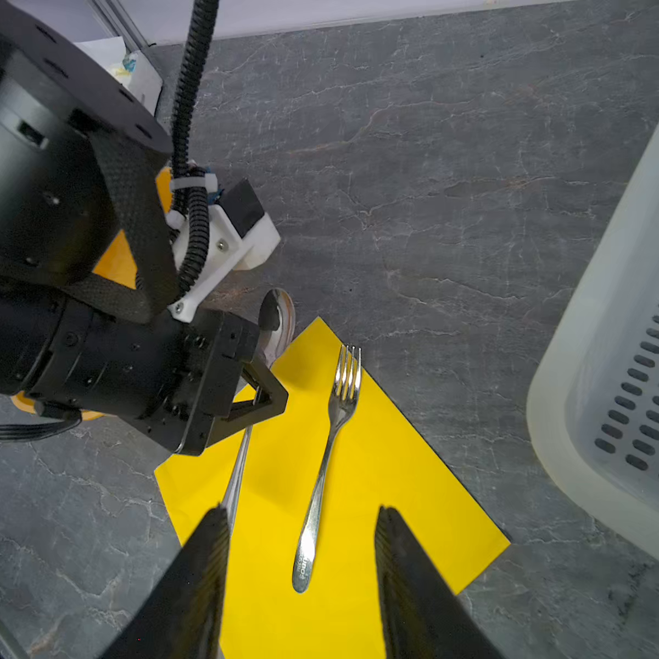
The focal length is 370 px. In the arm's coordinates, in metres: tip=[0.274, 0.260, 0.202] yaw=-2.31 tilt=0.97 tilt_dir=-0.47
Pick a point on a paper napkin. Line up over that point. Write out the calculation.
Paper napkin: at (384, 467)
Where the gripper would land: (397, 513)
Error right in the picture ≈ -0.006 m
Error up in the picture ≈ 0.029 m
Picture right, in the arm's axes = (cos(yaw), sin(yaw)) = (cos(-2.31), sin(-2.31)) = (-0.674, -0.739)
Picture up, in the arm's axes = (-sin(yaw), cos(yaw)) = (0.739, -0.674)
Move = error right · picture right + error up · picture up = -0.006 · (-0.674, -0.739) + 0.029 · (0.739, -0.674) = (0.025, -0.015) m
Target = tip + move = (0.274, 0.260) + (0.025, -0.015) = (0.299, 0.245) m
Length of the move = √(0.025² + (-0.015)²) = 0.029 m
Already lined up (within 0.02 m)? 0.029 ≥ 0.02, so no
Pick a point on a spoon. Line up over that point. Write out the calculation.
Spoon: at (240, 467)
Where the gripper would land: (397, 513)
Error right in the picture ≈ -0.114 m
Error up in the picture ≈ 0.031 m
Picture right, in the arm's axes = (cos(yaw), sin(yaw)) = (cos(-2.31), sin(-2.31)) = (-0.674, -0.739)
Picture up, in the arm's axes = (-sin(yaw), cos(yaw)) = (0.739, -0.674)
Move = error right · picture right + error up · picture up = -0.114 · (-0.674, -0.739) + 0.031 · (0.739, -0.674) = (0.100, 0.063) m
Target = tip + move = (0.274, 0.260) + (0.100, 0.063) = (0.374, 0.323) m
Length of the move = √(0.100² + 0.063²) = 0.118 m
Already lined up (within 0.02 m)? 0.118 ≥ 0.02, so no
